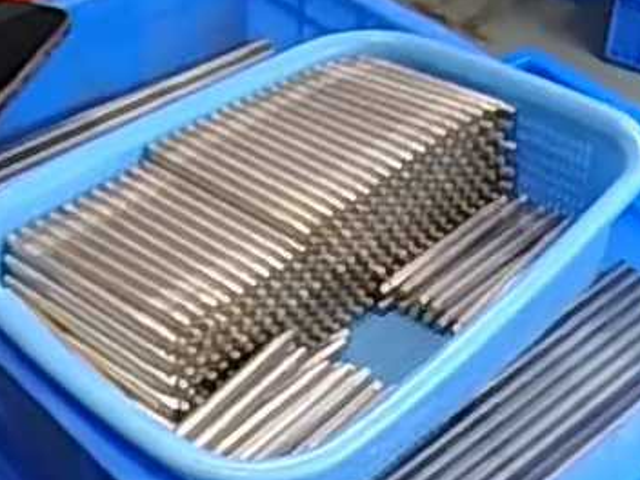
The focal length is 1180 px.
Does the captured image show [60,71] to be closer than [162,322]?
No

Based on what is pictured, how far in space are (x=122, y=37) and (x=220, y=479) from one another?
1.164ft

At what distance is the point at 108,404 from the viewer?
16.30 inches

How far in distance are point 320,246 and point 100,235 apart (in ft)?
0.310

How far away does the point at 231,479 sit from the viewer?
1.278 ft

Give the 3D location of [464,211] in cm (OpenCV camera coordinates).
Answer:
(7.2, -1.4, 59.1)

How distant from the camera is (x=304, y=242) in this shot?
0.514m

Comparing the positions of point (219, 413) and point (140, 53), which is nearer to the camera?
point (219, 413)

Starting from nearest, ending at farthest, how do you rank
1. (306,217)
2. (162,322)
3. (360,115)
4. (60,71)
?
(162,322) → (306,217) → (360,115) → (60,71)

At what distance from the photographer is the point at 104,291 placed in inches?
18.68

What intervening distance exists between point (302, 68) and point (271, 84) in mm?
24

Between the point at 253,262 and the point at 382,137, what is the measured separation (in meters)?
0.109

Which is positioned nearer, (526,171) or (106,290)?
(106,290)

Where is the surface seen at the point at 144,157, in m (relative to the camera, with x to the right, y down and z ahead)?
(-0.081, -0.038, 0.549)

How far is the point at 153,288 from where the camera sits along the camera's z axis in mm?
475

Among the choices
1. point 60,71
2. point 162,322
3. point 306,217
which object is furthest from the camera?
point 60,71

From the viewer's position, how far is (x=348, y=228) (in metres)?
0.532

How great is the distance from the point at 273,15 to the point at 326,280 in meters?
0.247

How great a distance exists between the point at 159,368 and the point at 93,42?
0.263 metres

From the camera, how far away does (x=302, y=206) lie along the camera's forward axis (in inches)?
20.65

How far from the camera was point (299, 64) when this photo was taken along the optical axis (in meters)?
0.613

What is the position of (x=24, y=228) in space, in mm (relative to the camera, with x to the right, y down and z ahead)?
(-124, -5, 502)

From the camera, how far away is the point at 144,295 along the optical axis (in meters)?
0.472
